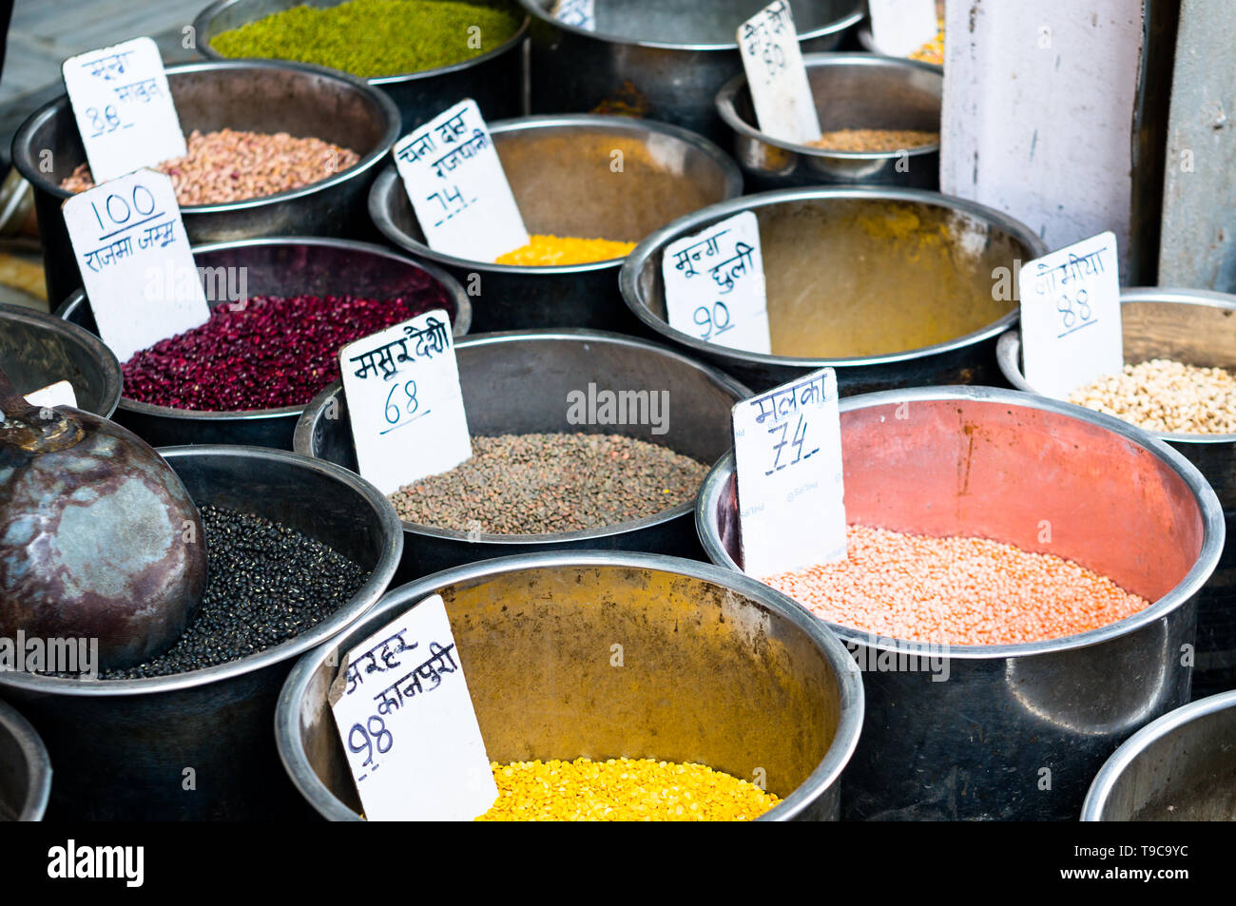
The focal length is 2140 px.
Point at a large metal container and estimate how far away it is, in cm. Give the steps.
Location: (591, 704)
Edge pixels: (295, 670), (858, 680)
Span in pixels = sqrt((858 - 295)^2 + (680 - 670)^2) = 563 px
Physical span ≈ 36.8 cm
Distance from the camera = focal length * physical span / span in pixels = 2140 * 36.8 / 563 = 139.9 cm
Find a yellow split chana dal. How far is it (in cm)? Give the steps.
Location: (623, 793)
Edge pixels: (499, 790), (779, 799)
Span in pixels = sqrt((779 - 499)^2 + (799 - 790)^2) = 280 px
Physical span ≈ 18.5 cm
Distance from the camera = focal length * physical span / span in pixels = 2140 * 18.5 / 280 = 141.4 cm
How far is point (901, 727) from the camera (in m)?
1.33
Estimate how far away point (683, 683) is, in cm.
143.0
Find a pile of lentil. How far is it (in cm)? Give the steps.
Location: (955, 592)
Edge pixels: (766, 577), (1149, 604)
Span in pixels = sqrt((1149 - 766)^2 + (604 - 577)^2) = 384 px
Physical span ≈ 28.0 cm
Distance from the camera = focal length * physical span / span in pixels = 2140 * 28.0 / 384 = 156.0 cm
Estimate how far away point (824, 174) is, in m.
1.96
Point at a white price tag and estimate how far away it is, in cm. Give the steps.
Location: (412, 723)
Edge pixels: (395, 620), (432, 819)
Span in pixels = sqrt((432 - 395)^2 + (819 - 620)^2) = 202 px
Physical span ≈ 12.7 cm
Distance from the camera = focal length * physical span / span in pixels = 2140 * 12.7 / 202 = 134.5 cm
